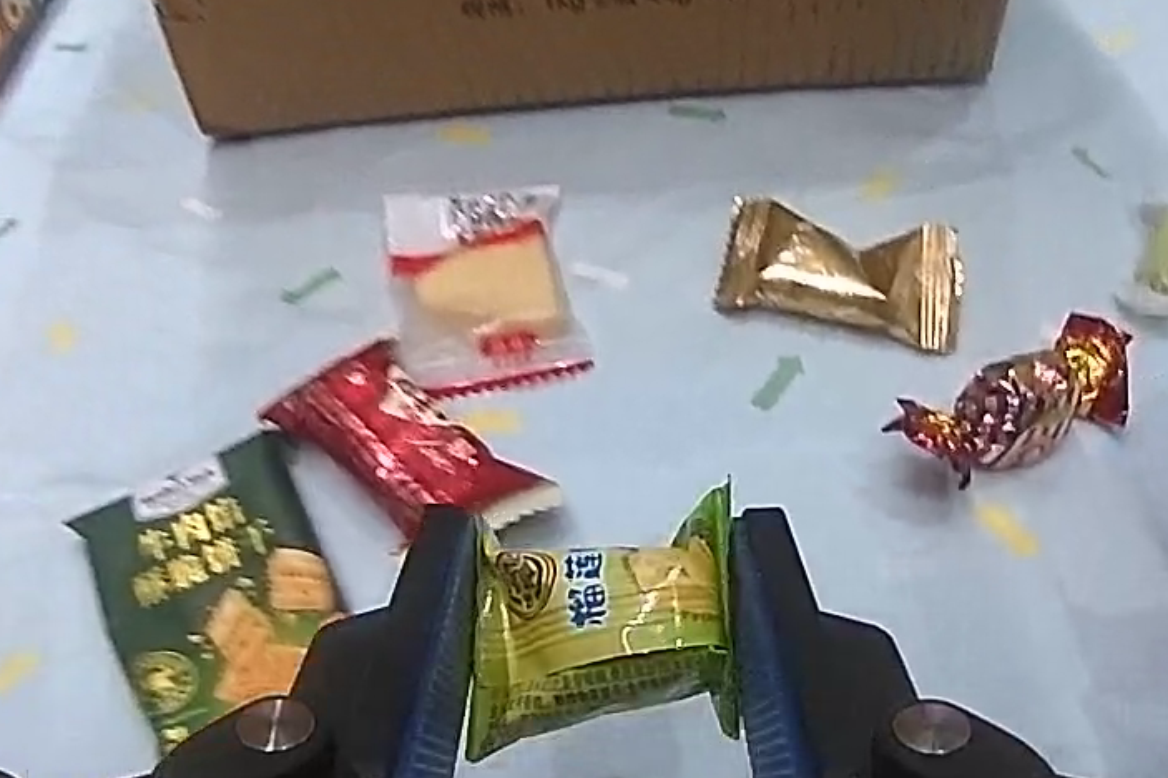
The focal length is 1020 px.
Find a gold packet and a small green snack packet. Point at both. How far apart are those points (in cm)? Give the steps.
Gold packet: pixel (839, 275), depth ≈ 22.5 cm
Small green snack packet: pixel (598, 624), depth ≈ 11.1 cm
Difference in the image plane ≈ 6.7 cm
Depth difference = 22.5 - 11.1 = 11.4 cm
Distance = sqrt(difference in the image plane^2 + depth difference^2) = sqrt(6.7^2 + 11.4^2) = 13.2 cm
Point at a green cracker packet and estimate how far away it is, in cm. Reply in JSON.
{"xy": [208, 612], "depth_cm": 17.6}
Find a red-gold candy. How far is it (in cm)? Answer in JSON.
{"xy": [1022, 416], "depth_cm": 18.9}
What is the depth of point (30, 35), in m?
0.343
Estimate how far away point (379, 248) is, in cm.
25.3
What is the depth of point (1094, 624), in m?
0.172
